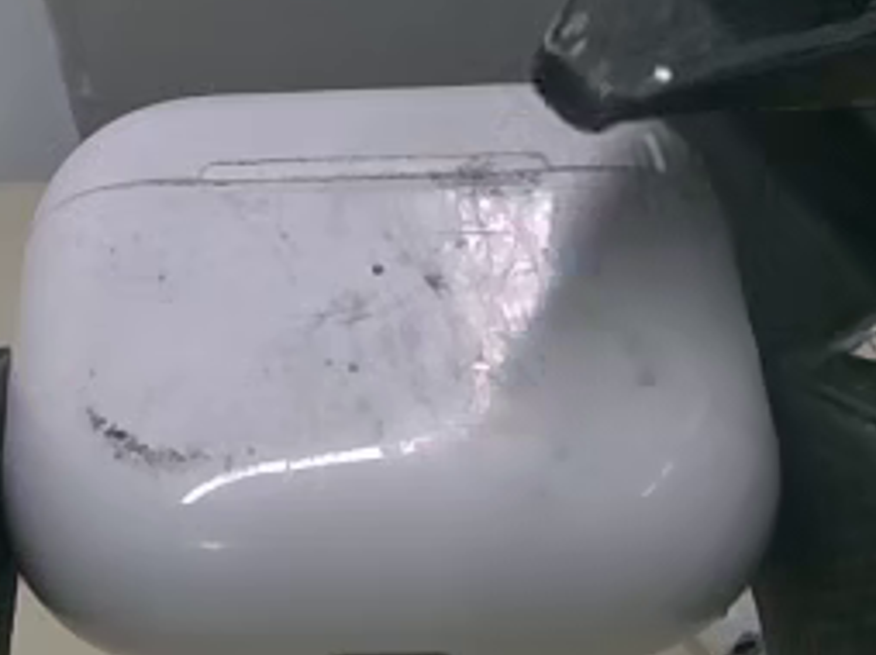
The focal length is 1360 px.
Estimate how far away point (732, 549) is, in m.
0.08
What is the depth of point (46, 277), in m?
0.09
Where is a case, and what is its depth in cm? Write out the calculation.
Position in the image: (387, 425)
Edge pixels: (8, 379), (760, 379)
Apparent size = 760 − 8 = 752 px
Real size ≈ 4.8 cm
Distance = focal length × real size ÷ apparent size = 1360 × 4.8 ÷ 752 = 8.7 cm
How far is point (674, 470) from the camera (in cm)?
8.2
